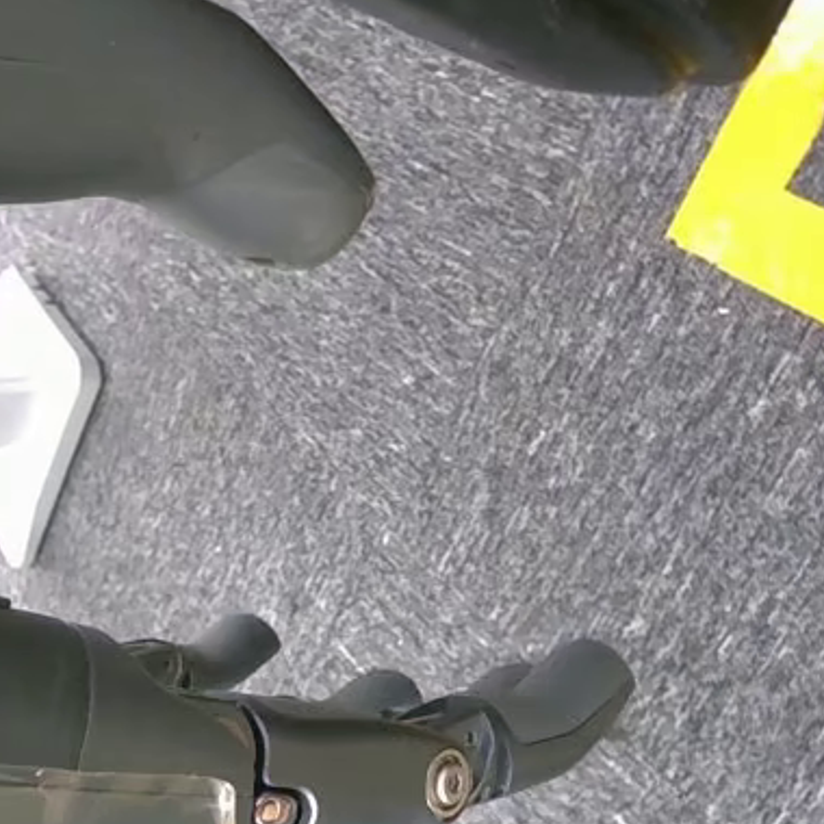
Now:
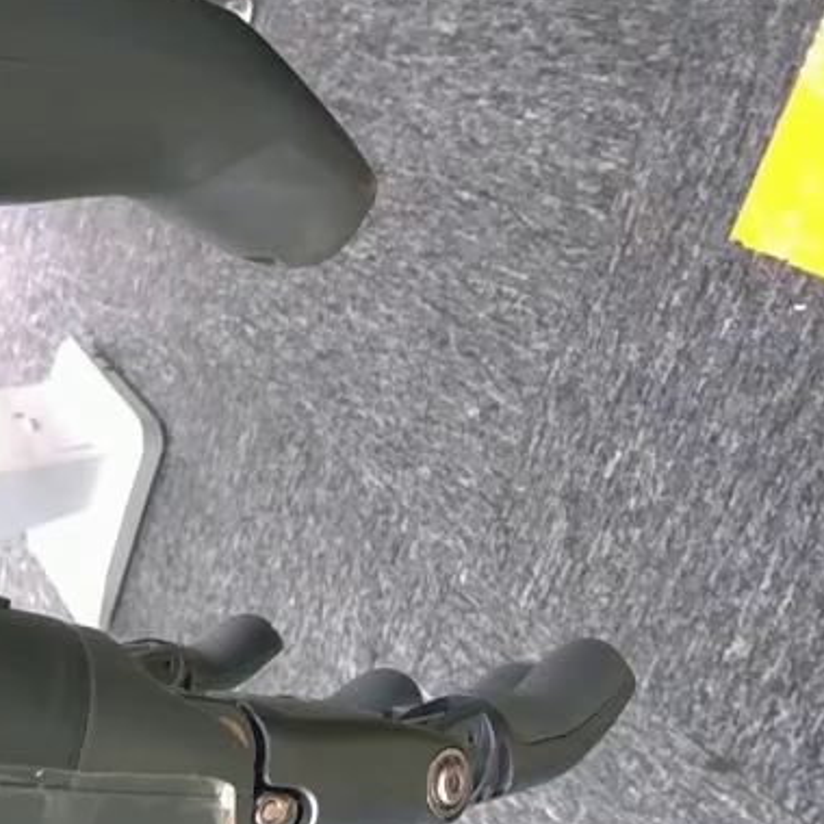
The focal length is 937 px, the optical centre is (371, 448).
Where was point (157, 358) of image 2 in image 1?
[99, 296]
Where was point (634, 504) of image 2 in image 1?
[553, 483]
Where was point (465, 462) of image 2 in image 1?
[396, 429]
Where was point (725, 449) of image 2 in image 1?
[642, 439]
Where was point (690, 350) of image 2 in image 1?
[619, 340]
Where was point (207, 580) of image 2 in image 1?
[135, 521]
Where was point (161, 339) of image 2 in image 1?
[105, 277]
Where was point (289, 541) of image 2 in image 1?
[220, 489]
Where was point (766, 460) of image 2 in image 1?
[679, 453]
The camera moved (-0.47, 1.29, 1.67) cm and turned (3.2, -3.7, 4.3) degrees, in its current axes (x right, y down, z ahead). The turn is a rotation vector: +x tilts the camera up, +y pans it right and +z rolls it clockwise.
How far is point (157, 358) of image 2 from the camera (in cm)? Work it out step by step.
Match in image 1: (99, 296)
Lens distortion: small
With the camera's turn undone = (99, 296) rotated by (-3.2, 3.7, -4.3) degrees = (157, 369)
Shift in y = 369 - 358 = 11 px
Pixels from centre = 369 - 448 = -79 px
Depth = (focal length · move down - pixels from centre · move ahead) / shift = (937 · 1.29 - (-79) · 1.67) / 11 = (1208.73 - (-131.93)) / 11 = 1340.66 / 11 = 121.9 cm
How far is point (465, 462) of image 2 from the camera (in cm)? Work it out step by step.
Match in image 1: (396, 429)
Lens distortion: small
With the camera's turn undone = (396, 429) rotated by (-3.2, 3.7, -4.3) degrees = (457, 477)
Shift in y = 477 - 462 = 15 px
Pixels from centre = 477 - 448 = 29 px
Depth = (focal length · move down - pixels from centre · move ahead) / shift = (937 · 1.29 - 29 · 1.67) / 15 = (1208.73 - 48.43) / 15 = 1160.3 / 15 = 77.4 cm
